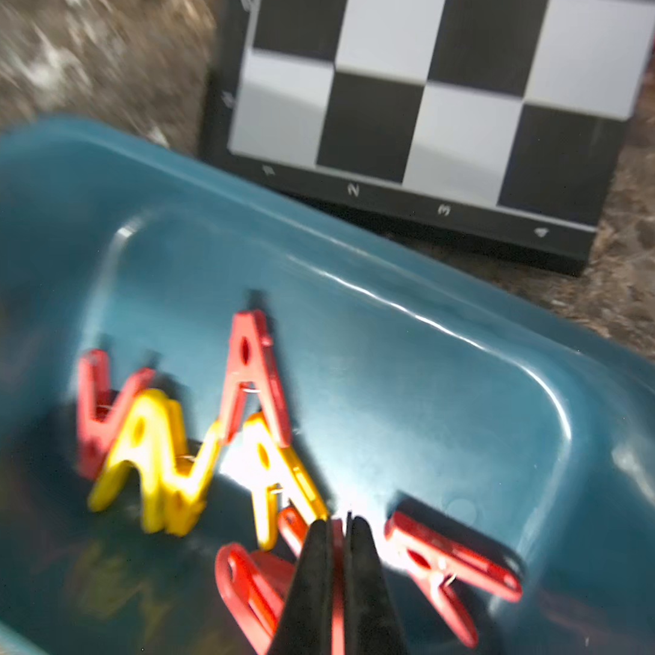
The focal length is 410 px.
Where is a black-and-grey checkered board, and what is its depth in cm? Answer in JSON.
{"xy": [428, 74], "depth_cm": 13.6}
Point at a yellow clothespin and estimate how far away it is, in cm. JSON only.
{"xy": [147, 448], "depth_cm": 18.1}
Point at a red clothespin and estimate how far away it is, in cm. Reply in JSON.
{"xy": [440, 563], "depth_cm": 16.3}
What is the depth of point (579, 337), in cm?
9.9
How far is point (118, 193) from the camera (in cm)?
17.2
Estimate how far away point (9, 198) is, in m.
0.137
